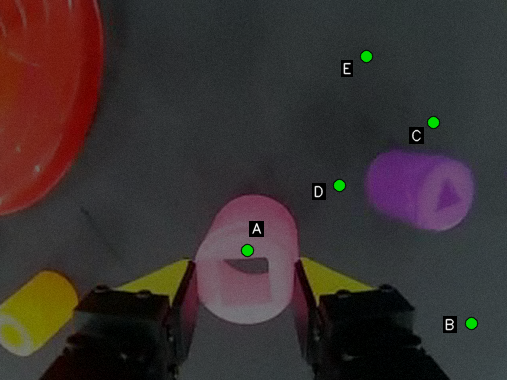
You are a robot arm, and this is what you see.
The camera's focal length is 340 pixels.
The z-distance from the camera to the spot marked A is 11.3 centimetres.
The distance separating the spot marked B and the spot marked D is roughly 16.0 centimetres.
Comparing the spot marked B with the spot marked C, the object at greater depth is the spot marked B.
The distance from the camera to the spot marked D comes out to 17.7 centimetres.
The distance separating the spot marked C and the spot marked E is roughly 5.6 centimetres.
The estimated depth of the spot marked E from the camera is 16.6 centimetres.
